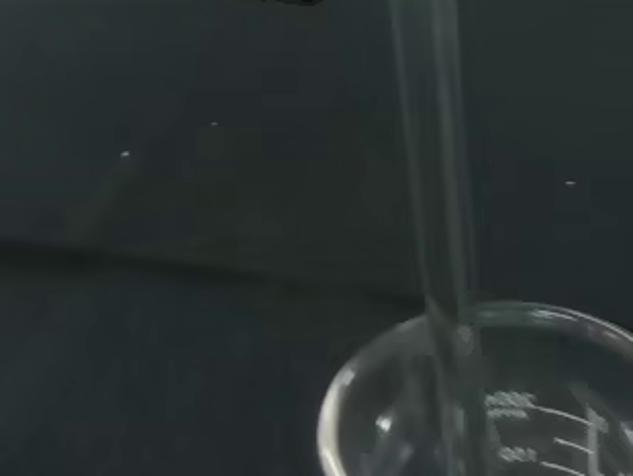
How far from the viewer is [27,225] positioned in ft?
1.574

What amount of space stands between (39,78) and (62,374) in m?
0.210

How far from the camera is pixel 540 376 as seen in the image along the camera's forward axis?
0.264m

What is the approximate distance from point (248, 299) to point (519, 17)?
206mm

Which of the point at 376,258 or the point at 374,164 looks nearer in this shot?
the point at 376,258

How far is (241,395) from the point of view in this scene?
389 millimetres

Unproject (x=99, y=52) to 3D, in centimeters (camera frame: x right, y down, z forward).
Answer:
(-10.3, -8.9, 58.8)

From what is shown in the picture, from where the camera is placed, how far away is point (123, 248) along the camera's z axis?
1.505 feet

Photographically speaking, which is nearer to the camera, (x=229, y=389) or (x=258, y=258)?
(x=229, y=389)

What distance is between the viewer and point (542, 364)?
262 millimetres

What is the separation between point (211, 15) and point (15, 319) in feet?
0.733

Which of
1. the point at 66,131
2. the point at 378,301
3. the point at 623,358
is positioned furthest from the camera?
the point at 66,131

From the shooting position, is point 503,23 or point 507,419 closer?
point 507,419

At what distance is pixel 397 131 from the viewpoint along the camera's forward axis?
49.8 centimetres

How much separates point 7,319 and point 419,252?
14.7cm

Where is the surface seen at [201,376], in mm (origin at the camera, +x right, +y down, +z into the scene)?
(-37, 45, 398)

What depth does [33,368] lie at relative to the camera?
41.1 cm

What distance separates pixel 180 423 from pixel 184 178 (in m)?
0.136

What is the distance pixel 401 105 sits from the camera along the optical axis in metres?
0.511

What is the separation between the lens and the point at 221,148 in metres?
0.506

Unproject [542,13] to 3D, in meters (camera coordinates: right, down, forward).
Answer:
(0.097, -0.097, 0.555)

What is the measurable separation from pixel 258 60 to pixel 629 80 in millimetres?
158

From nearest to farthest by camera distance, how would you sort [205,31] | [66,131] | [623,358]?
[623,358]
[66,131]
[205,31]
